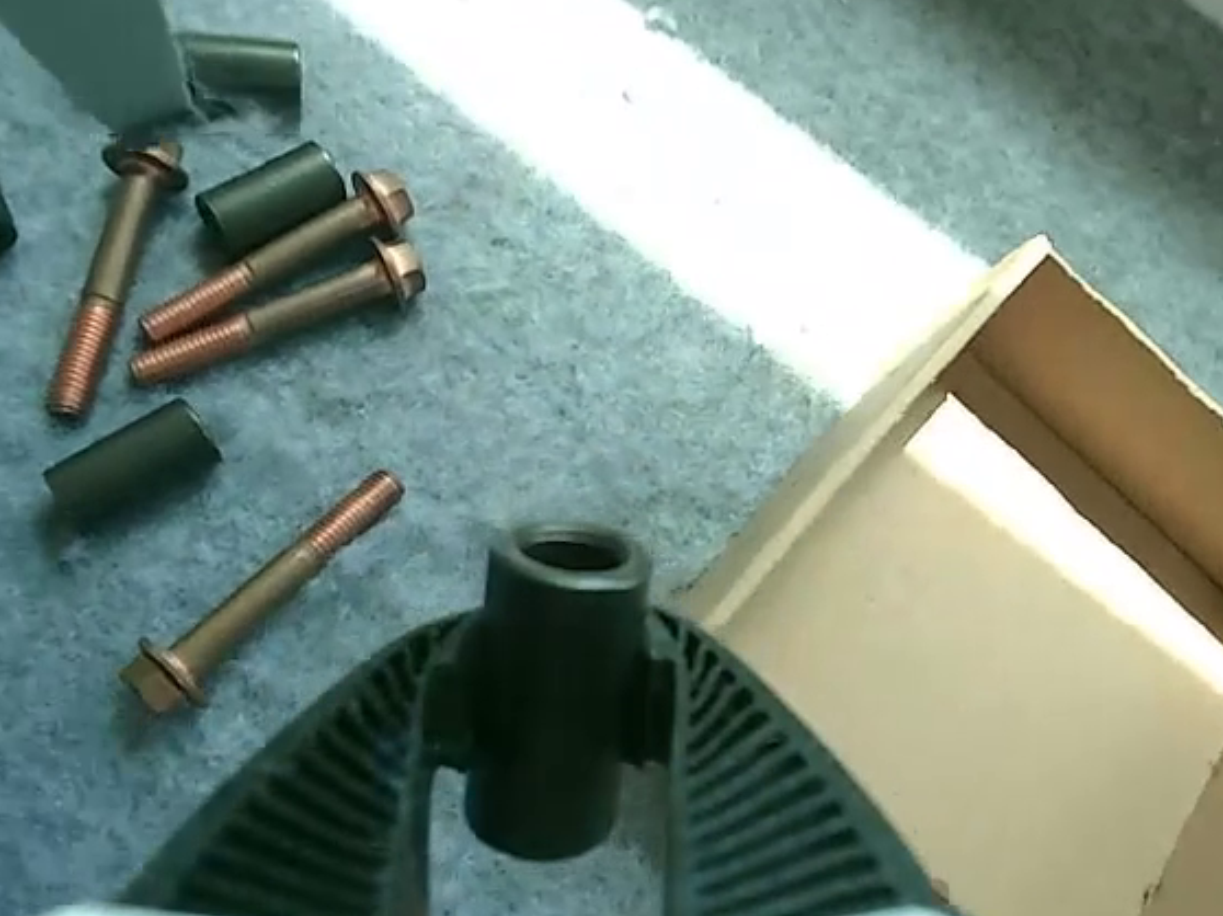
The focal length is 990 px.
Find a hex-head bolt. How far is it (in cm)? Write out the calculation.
Pixel: (169, 678)
Opposite edges: (143, 701), (370, 474)
Apparent size = √((370 - 143)² + (701 - 474)²) = 321 px
Actual size ≈ 7.1 cm
Distance from the camera = focal length · actual size / apparent size = 990 · 7.1 / 321 = 21.9 cm
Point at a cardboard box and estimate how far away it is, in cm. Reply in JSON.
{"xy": [1007, 590], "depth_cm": 28.6}
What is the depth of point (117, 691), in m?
0.219
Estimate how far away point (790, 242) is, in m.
0.308
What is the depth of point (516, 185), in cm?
28.9
